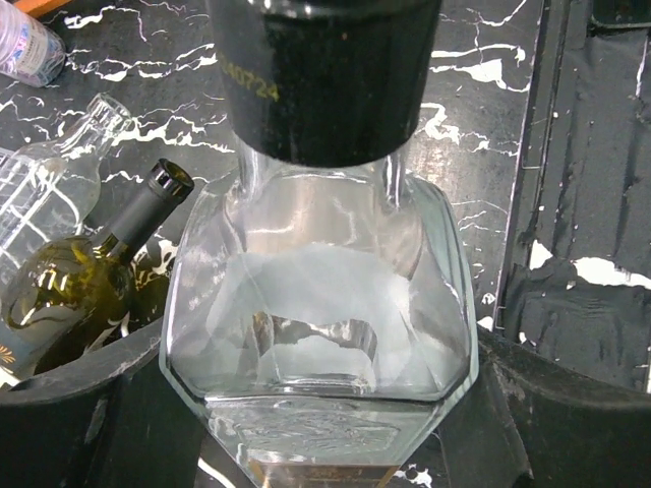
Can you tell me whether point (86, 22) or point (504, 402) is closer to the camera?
Point (504, 402).
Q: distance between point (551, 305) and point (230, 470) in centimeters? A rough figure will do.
23 cm.
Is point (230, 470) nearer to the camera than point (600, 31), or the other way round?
Point (600, 31).
